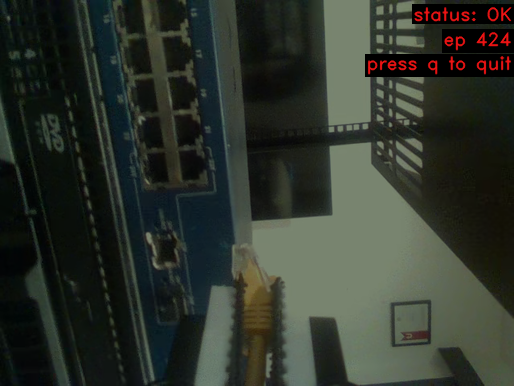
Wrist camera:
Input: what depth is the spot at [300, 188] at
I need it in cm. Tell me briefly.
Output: I'd say 299.8 cm.
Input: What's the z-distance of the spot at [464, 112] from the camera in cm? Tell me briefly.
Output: It's about 33.8 cm away.
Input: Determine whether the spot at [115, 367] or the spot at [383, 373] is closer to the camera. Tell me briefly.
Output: That's the spot at [115, 367].
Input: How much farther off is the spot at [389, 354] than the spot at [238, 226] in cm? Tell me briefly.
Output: Around 406.0 cm deeper.
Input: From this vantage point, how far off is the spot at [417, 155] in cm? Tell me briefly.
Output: Close to 44.9 cm.
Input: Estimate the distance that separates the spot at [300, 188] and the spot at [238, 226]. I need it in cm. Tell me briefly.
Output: approx 278.7 cm
